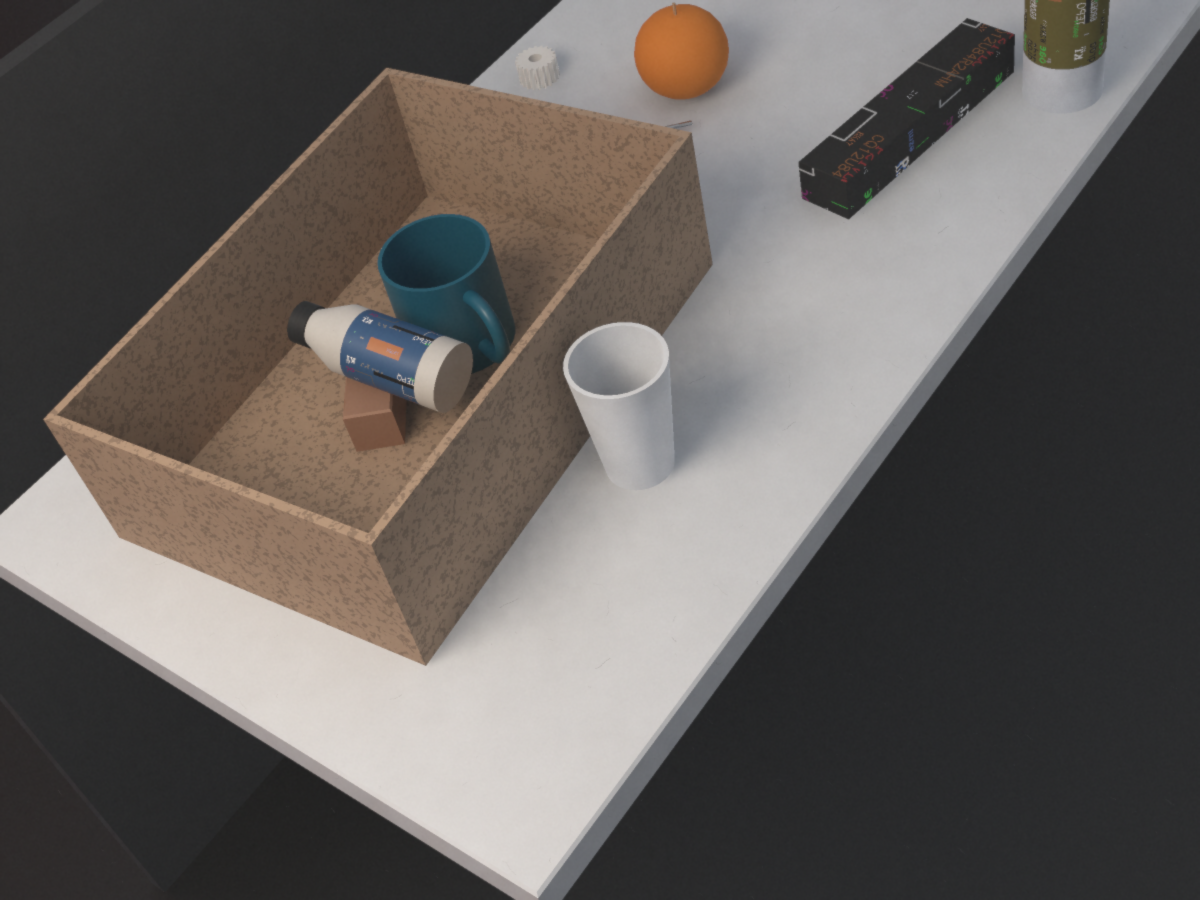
Are the camera and the box @ [906, 118] separated by more than 79 centimetres?
yes
From this vantage point, how far off is the mug @ [458, 301]? (Unit: centimeters)
107.1 centimetres
Checking: how far is the cup @ [630, 417] from my camera right now? (Unit: centimeters)
96.4 centimetres
What's the 3D distance the mug @ [458, 301] to the spot at pixel [238, 281]? (Unit: centimeters)
15.9 centimetres
the camera and the bottle @ [385, 353] less than 70 centimetres apart?
no
Let me know the depth of the spot at pixel [121, 481]. (Unit: centimeters)
99.9 centimetres
Nearer to camera: the spot at pixel [207, 758], or the spot at pixel [150, 330]?
the spot at pixel [150, 330]
If you measured straight from the spot at pixel [207, 758] to the bottle @ [385, 353] with a ruler, what would you get? (Unit: centimeters)
81.0 centimetres
